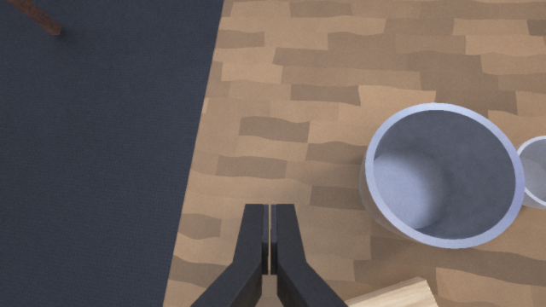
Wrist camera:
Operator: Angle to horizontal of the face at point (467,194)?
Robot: 83°
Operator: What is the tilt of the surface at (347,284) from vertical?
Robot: 90°
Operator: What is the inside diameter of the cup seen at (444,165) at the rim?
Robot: 7 cm
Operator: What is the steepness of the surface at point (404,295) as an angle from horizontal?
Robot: 0°
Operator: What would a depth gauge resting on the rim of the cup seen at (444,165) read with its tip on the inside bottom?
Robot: 6 cm
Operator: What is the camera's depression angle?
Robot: 73°
